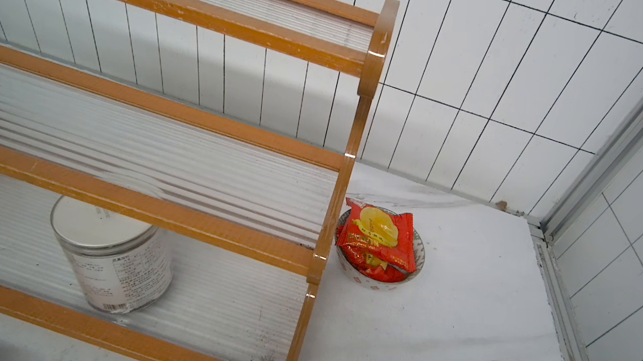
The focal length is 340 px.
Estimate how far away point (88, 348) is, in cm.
32.9
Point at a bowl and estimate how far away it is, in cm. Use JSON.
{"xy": [362, 280], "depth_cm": 41.2}
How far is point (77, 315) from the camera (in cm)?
32.9
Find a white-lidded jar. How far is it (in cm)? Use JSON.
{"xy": [118, 250], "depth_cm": 29.2}
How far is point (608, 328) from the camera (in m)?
0.485
